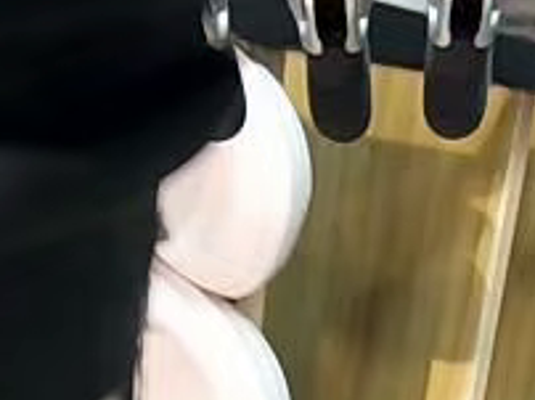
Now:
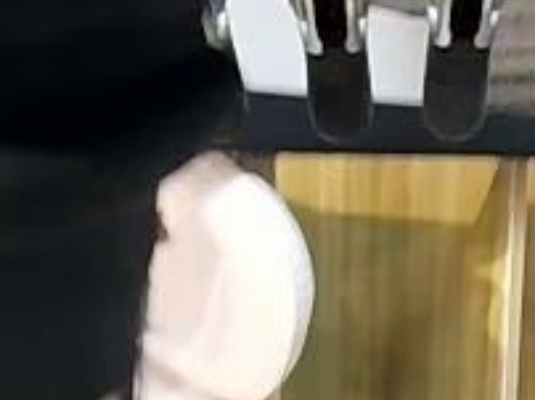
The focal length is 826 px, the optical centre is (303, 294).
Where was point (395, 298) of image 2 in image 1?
[388, 223]
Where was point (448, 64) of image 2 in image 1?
on the gripper
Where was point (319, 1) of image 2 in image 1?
on the gripper
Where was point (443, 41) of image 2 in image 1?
on the gripper
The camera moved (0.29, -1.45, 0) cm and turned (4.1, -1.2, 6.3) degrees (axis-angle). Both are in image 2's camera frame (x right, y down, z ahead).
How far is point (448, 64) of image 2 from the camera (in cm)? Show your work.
Match in image 1: it moves with the camera, so can't triangulate
Estimated depth ≈ 17.2 cm
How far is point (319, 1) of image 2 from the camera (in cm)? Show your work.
Match in image 1: it moves with the camera, so can't triangulate
Estimated depth ≈ 13.7 cm
